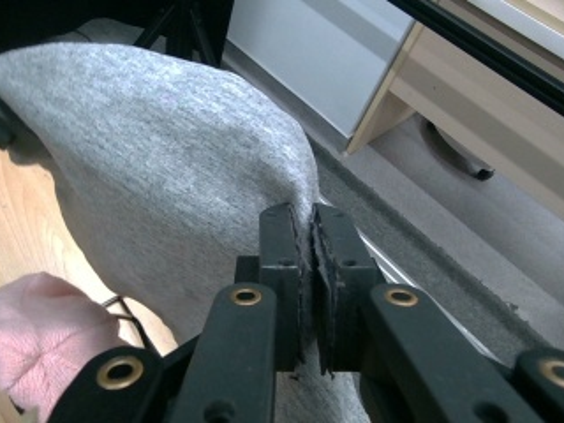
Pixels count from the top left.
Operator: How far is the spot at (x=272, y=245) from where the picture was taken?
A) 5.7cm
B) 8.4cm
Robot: B) 8.4cm
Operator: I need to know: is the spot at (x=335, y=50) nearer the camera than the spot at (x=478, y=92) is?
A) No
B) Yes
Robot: A) No
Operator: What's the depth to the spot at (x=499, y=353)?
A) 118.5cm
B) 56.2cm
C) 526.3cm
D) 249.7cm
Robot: A) 118.5cm
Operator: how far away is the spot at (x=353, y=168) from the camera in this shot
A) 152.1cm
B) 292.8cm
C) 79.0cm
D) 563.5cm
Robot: A) 152.1cm
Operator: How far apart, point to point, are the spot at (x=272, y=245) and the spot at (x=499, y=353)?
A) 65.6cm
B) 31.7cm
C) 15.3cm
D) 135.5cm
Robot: D) 135.5cm
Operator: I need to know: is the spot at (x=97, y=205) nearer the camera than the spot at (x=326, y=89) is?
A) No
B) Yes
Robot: B) Yes
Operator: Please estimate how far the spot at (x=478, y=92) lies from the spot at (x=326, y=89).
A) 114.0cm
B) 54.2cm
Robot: B) 54.2cm
